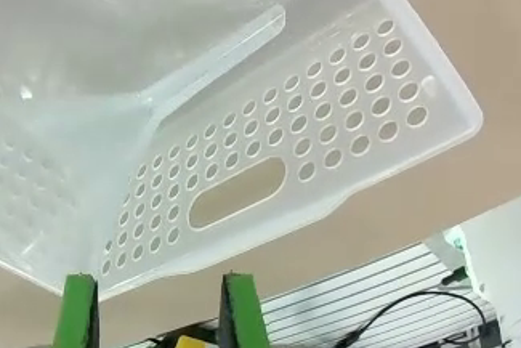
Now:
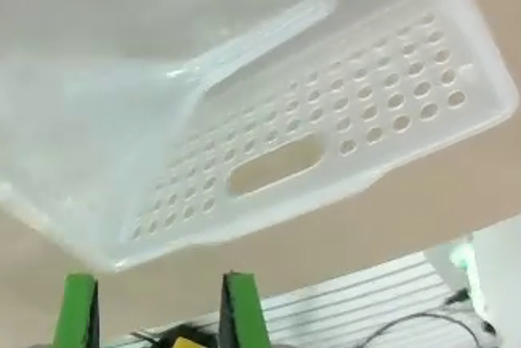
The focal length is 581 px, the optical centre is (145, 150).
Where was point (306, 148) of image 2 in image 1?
[267, 173]
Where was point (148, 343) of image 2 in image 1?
[152, 343]
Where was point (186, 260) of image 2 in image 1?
hidden
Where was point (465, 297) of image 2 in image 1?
[463, 276]
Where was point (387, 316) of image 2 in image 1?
[388, 297]
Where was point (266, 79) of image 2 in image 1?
[225, 99]
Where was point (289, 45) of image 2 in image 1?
[244, 64]
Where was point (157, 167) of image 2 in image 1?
[125, 195]
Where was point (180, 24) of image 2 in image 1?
[130, 54]
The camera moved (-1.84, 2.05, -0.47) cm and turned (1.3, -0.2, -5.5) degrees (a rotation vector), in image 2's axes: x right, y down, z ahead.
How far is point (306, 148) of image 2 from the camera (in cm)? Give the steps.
Match in image 1: (267, 173)
Lens distortion: small
With the camera's turn undone = (267, 173) rotated by (-1.3, 0.2, 5.5) degrees = (266, 198)
Parallax in y = 198 − 148 = 50 px
Pixels from centre = 198 − 150 = 48 px
Depth = (focal length × move down − pixels from centre × move ahead) / parallax = (581 × 2.05 − 48 × (-0.47)) / 50 = (1191.05 − (-22.56)) / 50 = 1213.61 / 50 = 24.3 cm
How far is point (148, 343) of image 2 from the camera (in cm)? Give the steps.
Match in image 1: (152, 343)
Lens distortion: too large to triangulate
Estimated depth ≈ 87.6 cm
